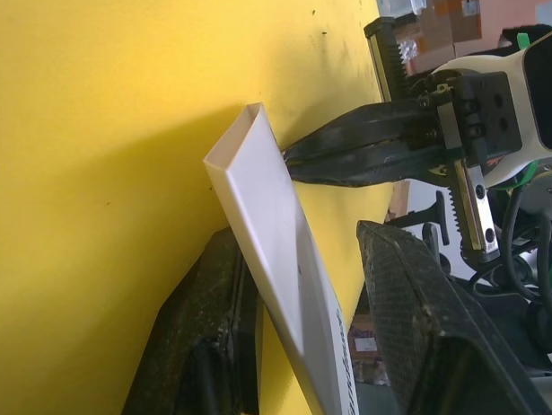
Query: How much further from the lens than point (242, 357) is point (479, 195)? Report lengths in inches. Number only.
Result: 3.6
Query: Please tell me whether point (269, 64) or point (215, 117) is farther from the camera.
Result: point (269, 64)
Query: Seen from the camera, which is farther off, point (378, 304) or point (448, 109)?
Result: point (448, 109)
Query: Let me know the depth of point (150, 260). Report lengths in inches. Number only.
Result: 2.9
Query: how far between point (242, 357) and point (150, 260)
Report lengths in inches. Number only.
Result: 1.1
